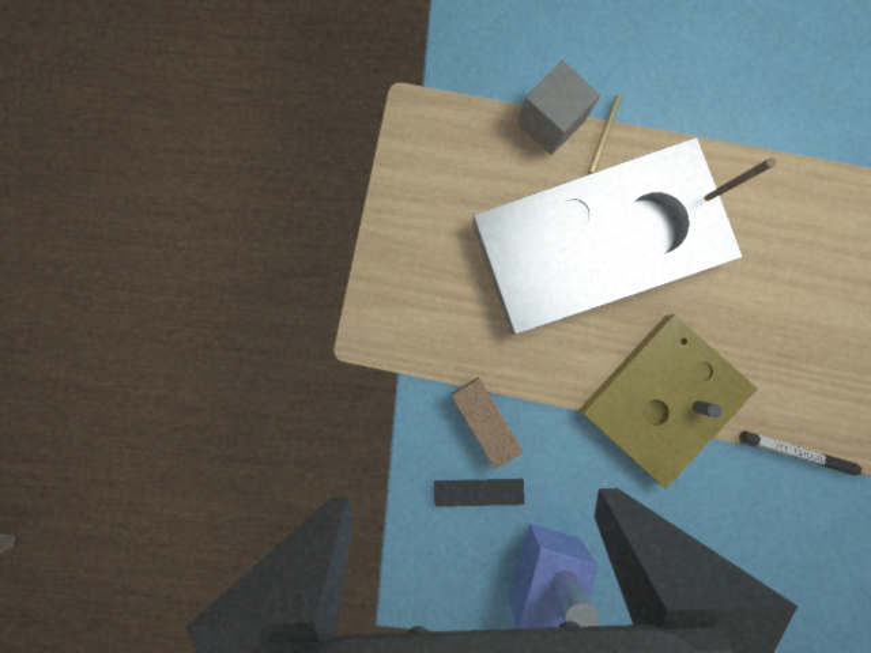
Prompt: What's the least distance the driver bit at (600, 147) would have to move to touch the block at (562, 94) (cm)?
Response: 1.7

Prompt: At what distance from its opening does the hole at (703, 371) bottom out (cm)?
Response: 0.3

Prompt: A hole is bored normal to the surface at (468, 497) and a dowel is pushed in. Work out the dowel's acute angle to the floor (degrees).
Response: 90

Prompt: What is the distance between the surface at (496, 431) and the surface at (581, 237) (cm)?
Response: 17.5

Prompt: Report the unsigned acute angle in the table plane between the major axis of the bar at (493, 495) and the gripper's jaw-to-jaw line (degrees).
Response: 0

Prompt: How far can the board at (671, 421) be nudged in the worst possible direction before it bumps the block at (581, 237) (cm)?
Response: 2.7

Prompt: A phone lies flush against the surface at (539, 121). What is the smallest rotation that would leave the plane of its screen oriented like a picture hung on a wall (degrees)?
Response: 1

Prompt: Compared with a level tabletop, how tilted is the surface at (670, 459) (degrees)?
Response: 0

